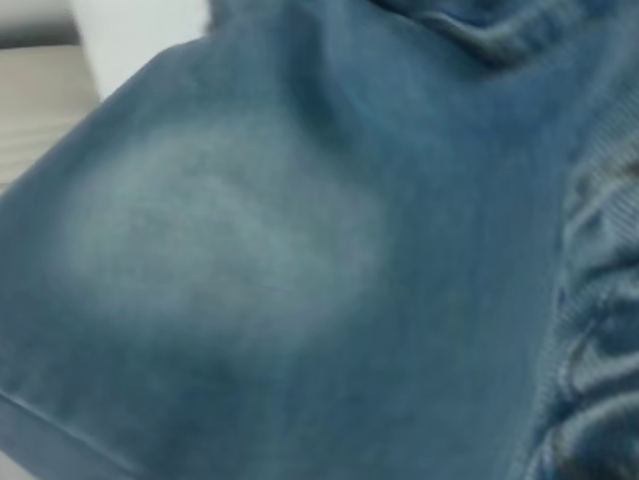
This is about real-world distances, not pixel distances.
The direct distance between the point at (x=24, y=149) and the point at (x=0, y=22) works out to 0.15 m.
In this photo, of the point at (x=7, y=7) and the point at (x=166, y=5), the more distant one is the point at (x=7, y=7).
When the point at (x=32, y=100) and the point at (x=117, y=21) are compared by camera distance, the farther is the point at (x=32, y=100).
